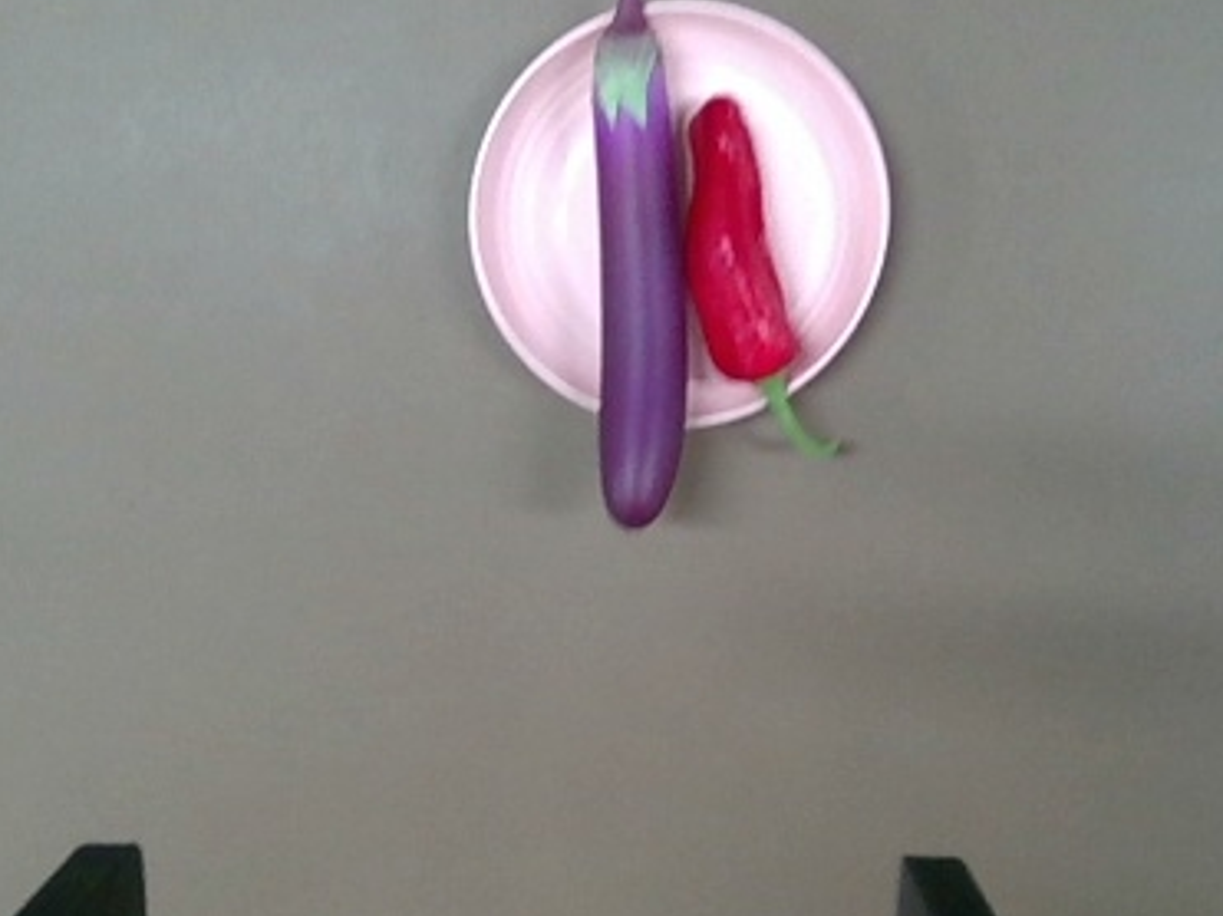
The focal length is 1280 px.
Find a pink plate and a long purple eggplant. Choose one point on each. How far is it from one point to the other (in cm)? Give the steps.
Pink plate: at (815, 146), depth ≈ 60.8 cm
Long purple eggplant: at (634, 120), depth ≈ 57.1 cm
Offset in the image plane ≈ 8.7 cm
Depth offset = 60.8 - 57.1 = 3.7 cm
Straight-line distance = √(offset in the image plane² + depth offset²) = √(8.7² + 3.7²) = 9.5 cm
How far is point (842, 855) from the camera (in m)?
0.665
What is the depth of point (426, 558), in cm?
66.4
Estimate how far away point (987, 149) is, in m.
0.611
